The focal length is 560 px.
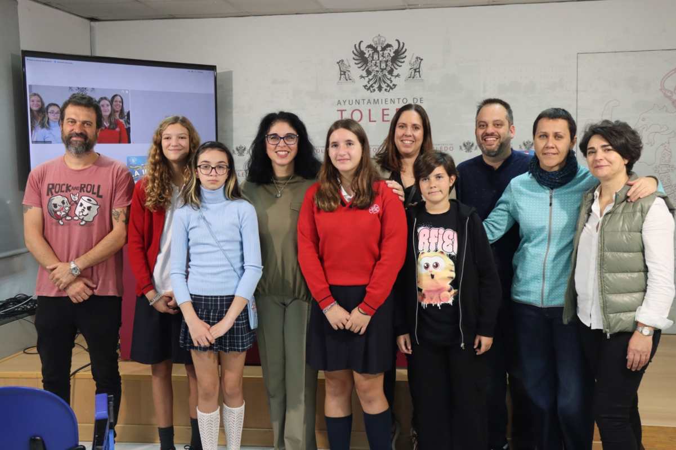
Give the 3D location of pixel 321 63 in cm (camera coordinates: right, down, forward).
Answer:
(-14, -137, 473)

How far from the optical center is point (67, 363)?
252 cm

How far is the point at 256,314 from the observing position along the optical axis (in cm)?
241

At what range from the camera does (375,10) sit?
4.61m

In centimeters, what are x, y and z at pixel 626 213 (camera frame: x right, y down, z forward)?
(101, -4, 195)

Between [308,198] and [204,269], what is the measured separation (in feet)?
1.68

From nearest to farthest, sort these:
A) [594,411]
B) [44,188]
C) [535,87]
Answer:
[594,411], [44,188], [535,87]

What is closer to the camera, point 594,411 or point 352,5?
point 594,411

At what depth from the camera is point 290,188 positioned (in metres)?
2.45

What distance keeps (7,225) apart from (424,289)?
3191 millimetres

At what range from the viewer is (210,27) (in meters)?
4.84

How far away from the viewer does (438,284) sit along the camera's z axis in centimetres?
216

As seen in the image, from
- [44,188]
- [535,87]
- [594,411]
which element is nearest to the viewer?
[594,411]

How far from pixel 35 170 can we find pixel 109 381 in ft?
3.35

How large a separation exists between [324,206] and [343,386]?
76 cm

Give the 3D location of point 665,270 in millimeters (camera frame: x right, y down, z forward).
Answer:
(1114, 154, 1902)

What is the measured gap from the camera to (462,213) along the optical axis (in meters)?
2.17

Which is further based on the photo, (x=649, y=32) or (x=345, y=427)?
(x=649, y=32)

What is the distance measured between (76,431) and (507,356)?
175 cm

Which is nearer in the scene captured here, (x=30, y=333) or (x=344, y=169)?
(x=344, y=169)

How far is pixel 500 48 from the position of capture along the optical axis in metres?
4.46

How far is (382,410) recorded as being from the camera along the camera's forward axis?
2.28m

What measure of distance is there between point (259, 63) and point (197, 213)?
2.86m
